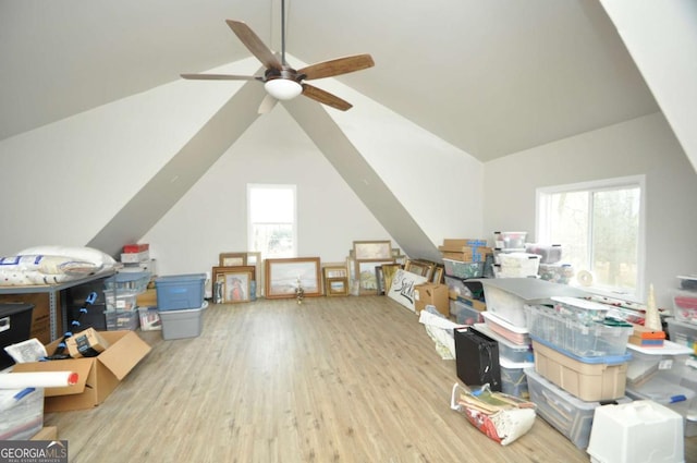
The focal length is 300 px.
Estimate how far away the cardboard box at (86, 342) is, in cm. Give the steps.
Edge pixels: (68, 353), (104, 338)
Real size ~ 29.6 cm
Apparent size = sqrt((104 - 68)**2 + (353 - 338)**2) = 39 px
Depth = focal length * real size / apparent size = 300 * 29.6 / 39 = 227.7 cm
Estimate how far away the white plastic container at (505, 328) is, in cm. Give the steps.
Edge pixels: (482, 319), (529, 339)
Real size ~ 38.7 cm
Apparent size = sqrt((529 - 482)**2 + (339 - 319)**2) = 51 px
Depth = focal length * real size / apparent size = 300 * 38.7 / 51 = 227.6 cm
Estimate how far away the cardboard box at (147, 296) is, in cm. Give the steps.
Edge pixels: (136, 297), (156, 297)
Real size ~ 25.7 cm
Apparent size = 156 - 136 = 20 px
Depth = focal length * real size / apparent size = 300 * 25.7 / 20 = 385.5 cm
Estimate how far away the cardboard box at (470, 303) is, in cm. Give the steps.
Edge pixels: (456, 298), (486, 307)
Real size ~ 35.8 cm
Apparent size = sqrt((486 - 456)**2 + (307 - 298)**2) = 31 px
Depth = focal length * real size / apparent size = 300 * 35.8 / 31 = 346.5 cm
